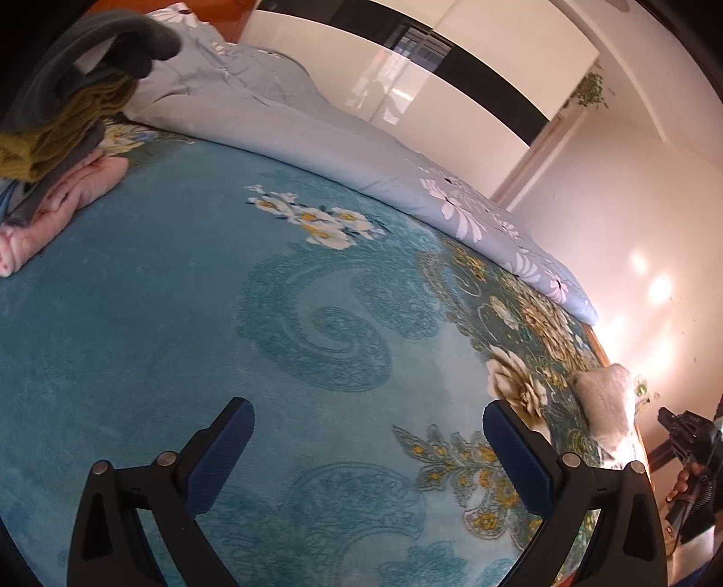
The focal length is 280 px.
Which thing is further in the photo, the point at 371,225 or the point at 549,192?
the point at 549,192

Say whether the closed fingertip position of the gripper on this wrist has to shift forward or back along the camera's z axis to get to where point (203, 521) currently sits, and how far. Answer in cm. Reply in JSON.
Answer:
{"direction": "back", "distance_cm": 2.2}

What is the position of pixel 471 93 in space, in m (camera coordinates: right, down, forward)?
(0.686, -1.454, 1.264)

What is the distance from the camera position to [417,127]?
1474 millimetres

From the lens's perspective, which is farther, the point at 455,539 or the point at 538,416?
the point at 538,416

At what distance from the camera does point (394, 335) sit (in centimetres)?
30.0

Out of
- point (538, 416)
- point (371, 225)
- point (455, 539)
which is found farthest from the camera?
point (371, 225)

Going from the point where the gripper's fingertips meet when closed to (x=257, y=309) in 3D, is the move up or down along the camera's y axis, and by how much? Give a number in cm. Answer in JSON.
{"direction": "up", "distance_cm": 4.1}

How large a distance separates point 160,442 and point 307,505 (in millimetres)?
103

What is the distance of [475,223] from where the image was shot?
623 millimetres

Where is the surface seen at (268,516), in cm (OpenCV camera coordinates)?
(-6.0, 12.2, 13.1)

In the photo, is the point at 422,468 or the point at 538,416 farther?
the point at 538,416

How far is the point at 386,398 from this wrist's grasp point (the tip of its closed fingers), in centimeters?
11.3

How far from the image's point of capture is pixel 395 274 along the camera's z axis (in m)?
0.388

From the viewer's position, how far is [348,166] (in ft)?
1.669

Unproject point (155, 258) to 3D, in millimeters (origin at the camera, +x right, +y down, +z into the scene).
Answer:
(-204, -57, 208)

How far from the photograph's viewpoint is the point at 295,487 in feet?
0.498

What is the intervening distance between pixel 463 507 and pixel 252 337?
0.768 feet

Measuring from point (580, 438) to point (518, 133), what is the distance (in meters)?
1.992

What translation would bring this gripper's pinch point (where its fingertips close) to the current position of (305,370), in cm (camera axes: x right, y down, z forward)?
(-4.8, 0.8, 8.7)

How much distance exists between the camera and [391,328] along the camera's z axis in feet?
1.003

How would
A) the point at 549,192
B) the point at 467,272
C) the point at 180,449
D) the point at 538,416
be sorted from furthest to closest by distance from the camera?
the point at 549,192 → the point at 467,272 → the point at 538,416 → the point at 180,449

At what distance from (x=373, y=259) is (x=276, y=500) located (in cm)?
32.6

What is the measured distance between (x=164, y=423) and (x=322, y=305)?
0.186 m

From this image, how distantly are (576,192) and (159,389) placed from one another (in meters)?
3.487

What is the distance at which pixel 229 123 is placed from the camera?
0.417 metres

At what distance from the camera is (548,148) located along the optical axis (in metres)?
2.538
